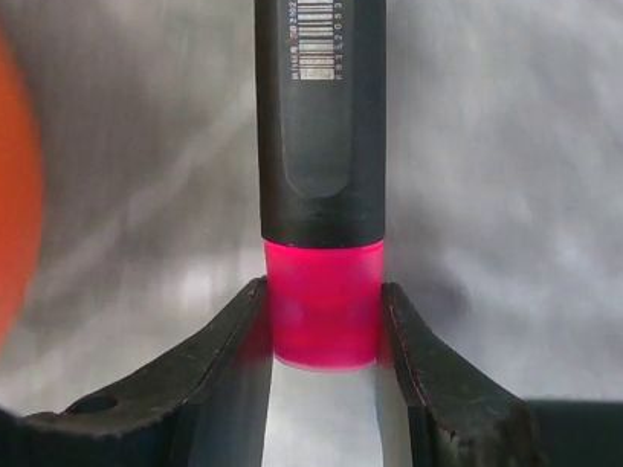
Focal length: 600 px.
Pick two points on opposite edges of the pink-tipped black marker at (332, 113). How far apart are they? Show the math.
Actual size ≈ 2.5 cm
Opposite edges: (259, 115), (386, 113)
Size in the image = √((386 - 259)² + (115 - 113)²) = 127 px
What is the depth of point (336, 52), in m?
0.11
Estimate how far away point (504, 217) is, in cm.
17.1
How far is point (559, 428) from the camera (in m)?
0.03
